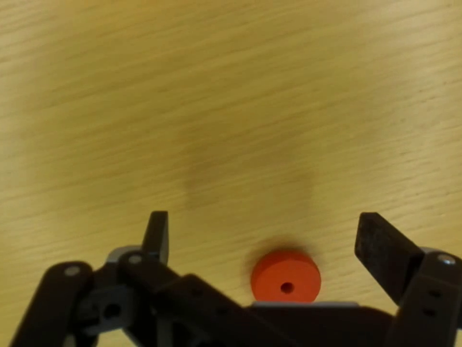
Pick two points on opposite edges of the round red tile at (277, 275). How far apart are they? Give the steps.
Real size ~ 3.6 cm
Opposite edges: (252, 275), (320, 276)
Size in the image = sqrt((320 - 252)**2 + (276 - 275)**2) = 68 px
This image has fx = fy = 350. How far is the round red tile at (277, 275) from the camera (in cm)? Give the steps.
Depth = focal length * real size / size in the image = 350 * 3.6 / 68 = 18.5 cm
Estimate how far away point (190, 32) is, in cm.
15.5
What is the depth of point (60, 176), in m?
0.176
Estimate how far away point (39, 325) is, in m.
0.085
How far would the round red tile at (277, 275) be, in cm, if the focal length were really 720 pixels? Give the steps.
Depth = focal length * real size / size in the image = 720 * 3.6 / 68 = 38.1 cm
